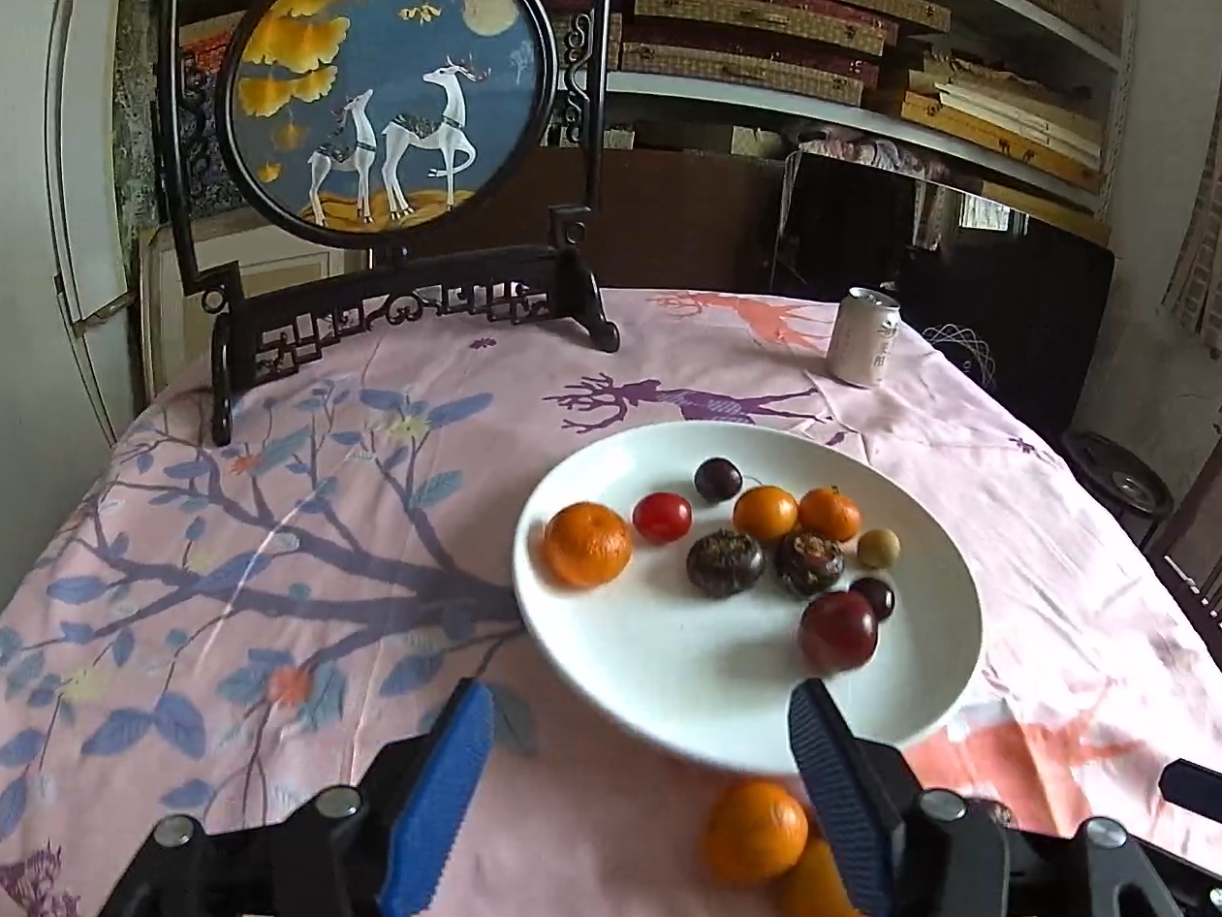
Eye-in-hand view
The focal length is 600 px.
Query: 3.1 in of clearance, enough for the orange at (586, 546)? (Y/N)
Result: Y
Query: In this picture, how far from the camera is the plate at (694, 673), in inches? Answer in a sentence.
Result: In camera coordinates, the plate at (694, 673) has a depth of 11.0 in.
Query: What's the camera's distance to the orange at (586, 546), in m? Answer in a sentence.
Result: The distance between the lens and the orange at (586, 546) is 0.293 m.
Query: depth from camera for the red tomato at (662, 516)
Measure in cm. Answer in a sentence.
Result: In this image, the depth of the red tomato at (662, 516) is roughly 33.1 cm.
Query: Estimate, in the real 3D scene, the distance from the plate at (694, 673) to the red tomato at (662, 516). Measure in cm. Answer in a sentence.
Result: Measured in 3D, the distance from the plate at (694, 673) to the red tomato at (662, 516) is 9.4 cm.
